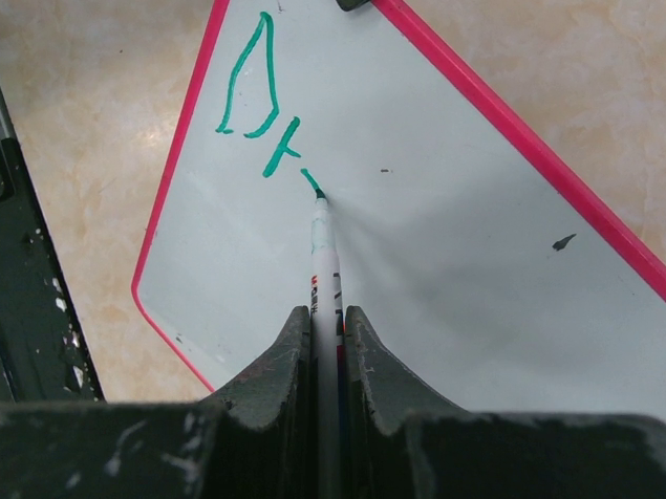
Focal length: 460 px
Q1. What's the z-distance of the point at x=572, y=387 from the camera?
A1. 161 millimetres.

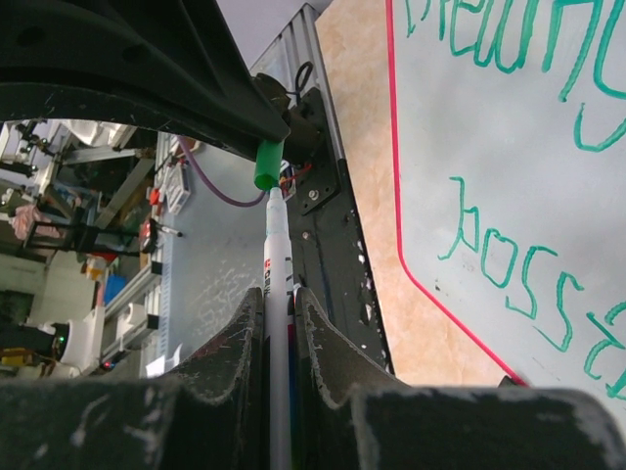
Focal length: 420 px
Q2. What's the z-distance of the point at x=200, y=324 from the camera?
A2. 694 millimetres.

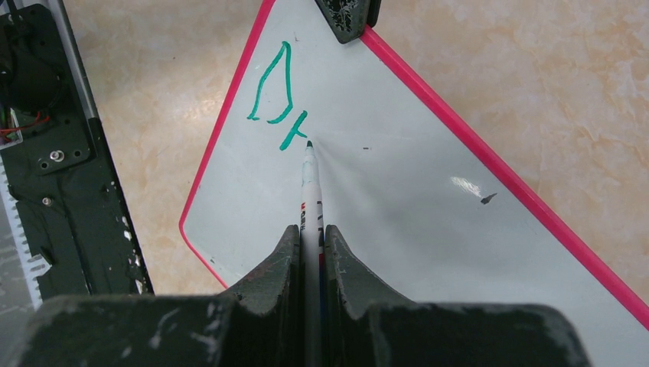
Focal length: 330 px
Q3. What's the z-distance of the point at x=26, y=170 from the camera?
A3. 380 millimetres.

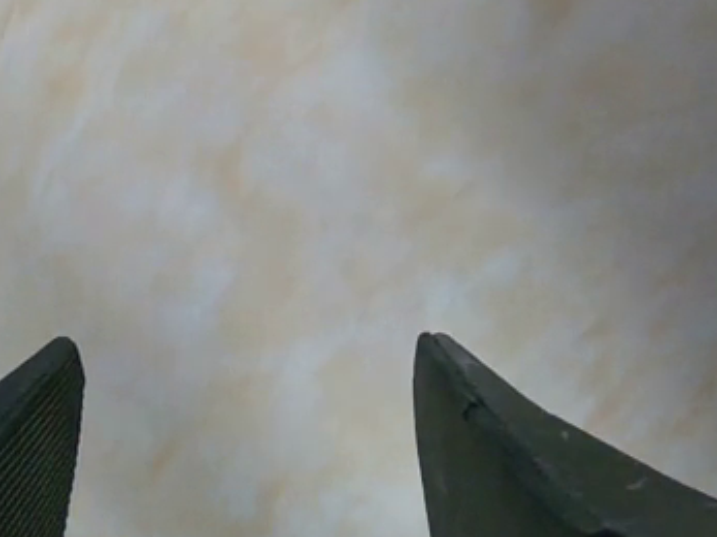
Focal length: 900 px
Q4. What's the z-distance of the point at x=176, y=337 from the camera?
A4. 460 millimetres.

